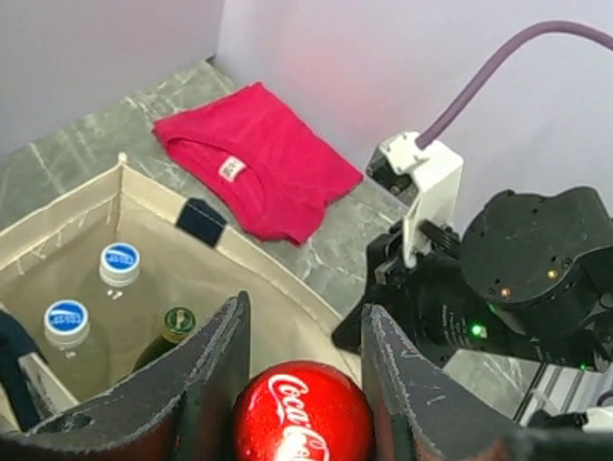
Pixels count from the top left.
Guess how far the spot at 43,165 is from the lens. I need it in mm. Answer in JSON. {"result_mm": 790}
Give me the direct distance from the spot at 205,100 to the spot at 43,165. I need it in mm. Answer in JSON. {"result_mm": 269}
Estimate the true distance between the spot at 260,323 and the spot at 17,125. I need it in mm. Answer in JSON. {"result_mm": 458}
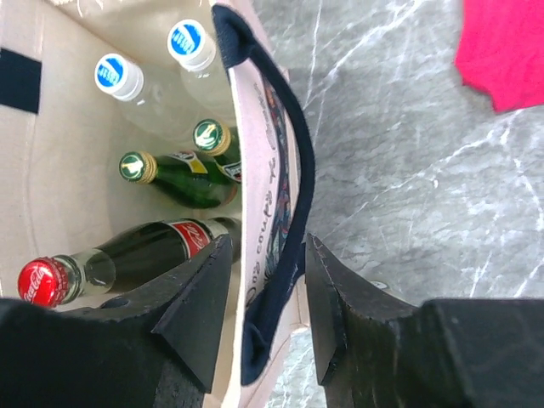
Guess how far the spot at 146,288 is from the lens. I need it in mm. Answer in JSON. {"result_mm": 87}
Give me the direct distance from the spot at 185,339 to the spot at 260,129. I need it in mm. Answer in JSON. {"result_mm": 153}
Estimate the true distance between the spot at 365,198 and the spot at 146,288. I need it in mm. Answer in JSON. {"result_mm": 360}
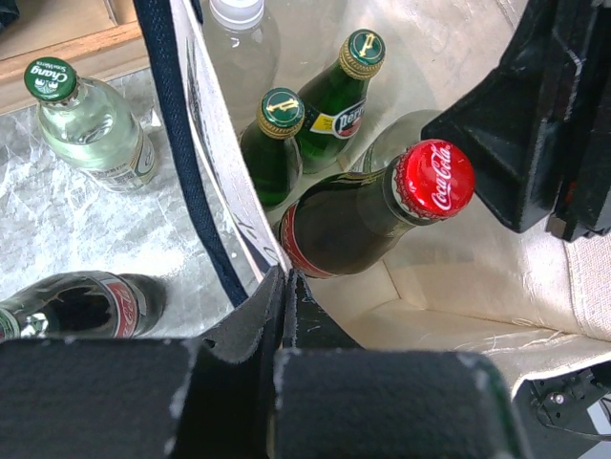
Guess how far the spot at 43,220 is from the lens. I need it in mm. Answer in JSON. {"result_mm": 355}
Give me the direct distance from the spot at 374,210 to the spot at 344,442. I need it in mm. Answer in JSON. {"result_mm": 126}
Estimate the true distance between the spot at 49,80 and the spot at 43,220. I need it in mm. Answer in JSON. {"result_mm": 193}
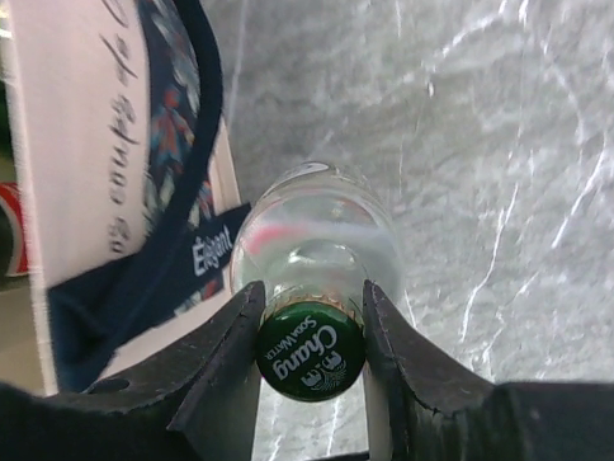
Guess how far the spot at 509,342 is from the lens. I need it in mm. Answer in JSON. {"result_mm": 395}
Give me the direct distance from the spot at 60,217 to the spot at 509,342. I need it in mm. Answer in JSON. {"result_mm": 345}
Estimate the true distance between the spot at 552,357 and the spot at 553,118. I need it in mm. Answer in JSON. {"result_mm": 190}
